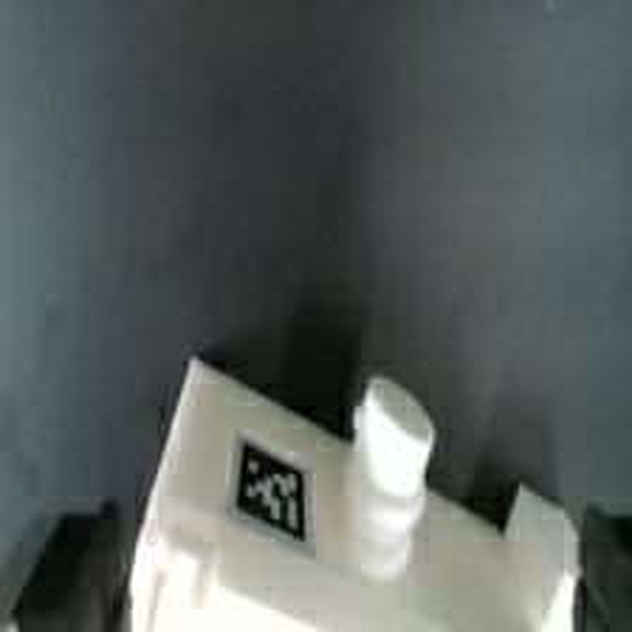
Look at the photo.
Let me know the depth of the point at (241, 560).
approx. 10.7 cm

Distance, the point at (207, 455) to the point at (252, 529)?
approx. 1.9 cm

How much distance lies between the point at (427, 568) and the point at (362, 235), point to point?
approx. 6.2 cm

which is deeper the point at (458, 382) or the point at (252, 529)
the point at (458, 382)

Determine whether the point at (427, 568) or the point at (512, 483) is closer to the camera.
the point at (427, 568)

